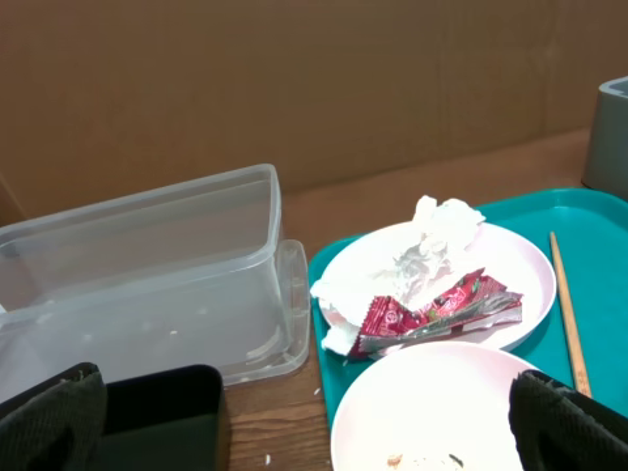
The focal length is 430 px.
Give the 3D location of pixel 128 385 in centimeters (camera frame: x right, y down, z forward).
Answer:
(-13.0, 10.5, 29.6)

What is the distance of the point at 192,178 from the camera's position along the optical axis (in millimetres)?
619

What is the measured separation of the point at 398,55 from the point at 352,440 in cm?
46.7

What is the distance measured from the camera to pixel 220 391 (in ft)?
0.940

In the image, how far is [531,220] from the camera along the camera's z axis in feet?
1.392

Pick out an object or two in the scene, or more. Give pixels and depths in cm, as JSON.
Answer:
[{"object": "cardboard wall", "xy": [281, 79], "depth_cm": 55.1}, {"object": "crumpled white napkin", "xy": [433, 242], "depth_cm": 35.3}]

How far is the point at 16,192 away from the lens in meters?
0.626

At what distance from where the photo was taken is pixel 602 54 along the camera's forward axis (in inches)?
21.71

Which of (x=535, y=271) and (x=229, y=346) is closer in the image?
(x=229, y=346)

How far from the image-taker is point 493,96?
572mm

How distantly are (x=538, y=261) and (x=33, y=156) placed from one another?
648mm

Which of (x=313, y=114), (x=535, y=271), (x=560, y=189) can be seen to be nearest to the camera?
(x=535, y=271)

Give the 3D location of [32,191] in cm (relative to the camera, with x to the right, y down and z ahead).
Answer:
(-42.1, -6.6, 62.6)

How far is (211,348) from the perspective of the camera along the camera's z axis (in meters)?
0.318

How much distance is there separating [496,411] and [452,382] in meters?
0.028

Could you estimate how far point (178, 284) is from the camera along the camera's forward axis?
0.923ft

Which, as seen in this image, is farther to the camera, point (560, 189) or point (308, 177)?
point (308, 177)

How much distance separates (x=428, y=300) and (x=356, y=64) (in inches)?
13.39
